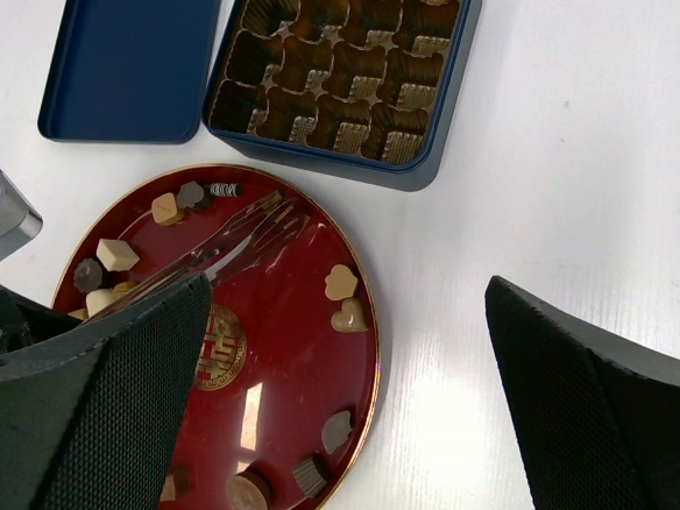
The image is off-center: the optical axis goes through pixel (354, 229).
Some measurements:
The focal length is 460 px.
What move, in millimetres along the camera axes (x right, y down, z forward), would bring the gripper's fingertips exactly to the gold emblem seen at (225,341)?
(-104, 74, 226)
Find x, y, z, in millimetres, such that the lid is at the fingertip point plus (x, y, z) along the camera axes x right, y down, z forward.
(-223, -206, 315)
